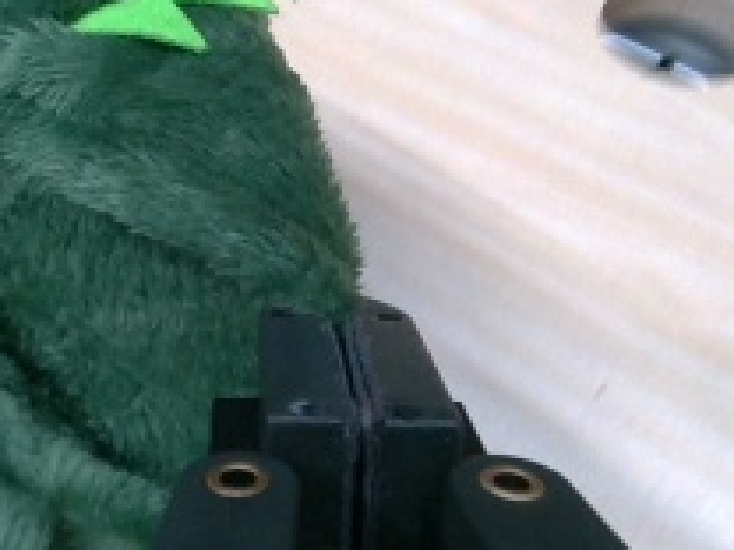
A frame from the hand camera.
### In the actual world, the spot at column 118, row 442 is how far from the spot at column 294, row 474? Use cm. Answer in JSON.
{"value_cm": 6.3}

### Checking: how far is the spot at column 612, row 237 from my camera right now? Use cm. Answer in JSON.
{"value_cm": 21.6}

### how about the spot at column 19, row 114, is it farther than 20 cm from the camera
Answer in JSON.
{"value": false}

### Let me know whether the spot at column 118, row 442 is farther from the camera than 25 cm. Answer in JSON.
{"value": false}

### What's the length of the vector from the spot at column 612, row 237 to the spot at column 19, row 114? Use cm. Answer in JSON.
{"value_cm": 15.9}

### What distance is there between the spot at column 513, row 96 and the spot at column 679, row 252? Use cm. Answer in JSON.
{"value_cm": 6.7}

